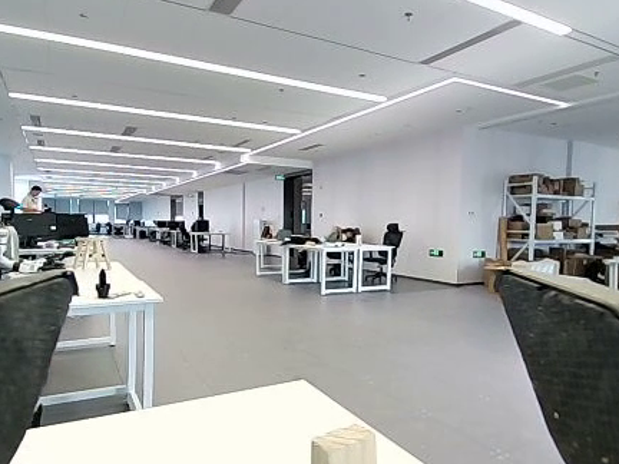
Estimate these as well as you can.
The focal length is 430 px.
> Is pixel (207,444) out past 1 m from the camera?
No.
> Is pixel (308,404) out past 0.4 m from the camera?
Yes.
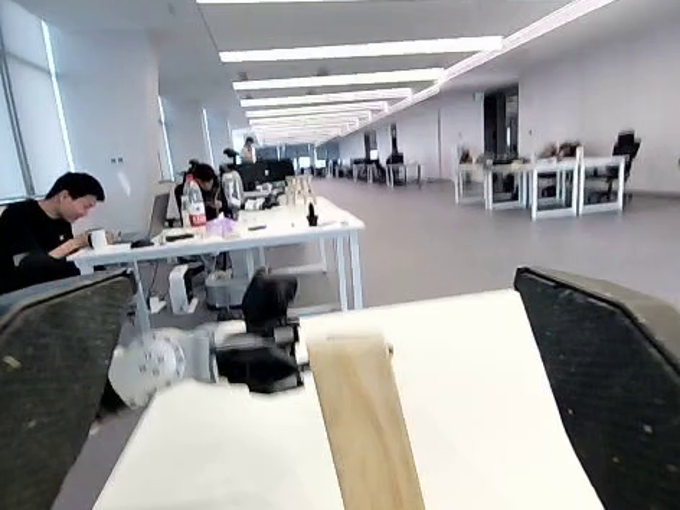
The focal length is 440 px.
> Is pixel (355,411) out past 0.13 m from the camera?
Yes.
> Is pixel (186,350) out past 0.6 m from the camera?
No.
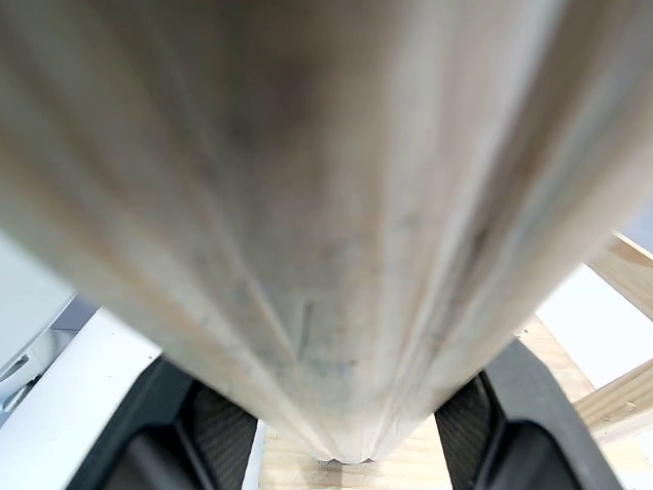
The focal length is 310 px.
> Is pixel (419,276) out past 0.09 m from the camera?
No.
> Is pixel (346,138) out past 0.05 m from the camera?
Yes.
